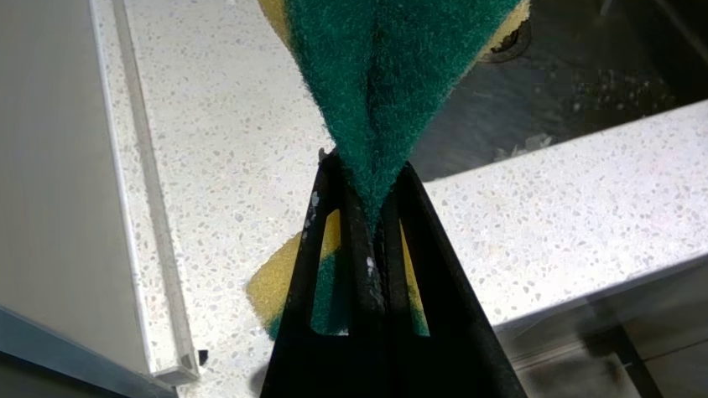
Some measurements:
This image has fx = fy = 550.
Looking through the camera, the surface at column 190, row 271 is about 13in away.
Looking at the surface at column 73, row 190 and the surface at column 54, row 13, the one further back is the surface at column 54, row 13.
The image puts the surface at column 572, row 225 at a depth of 14in.
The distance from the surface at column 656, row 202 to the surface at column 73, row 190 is 14in.
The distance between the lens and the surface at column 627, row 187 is 14in.
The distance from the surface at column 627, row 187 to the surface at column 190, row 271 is 11in.
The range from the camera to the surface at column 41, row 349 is 8in.
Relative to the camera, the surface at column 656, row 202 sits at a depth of 14in.
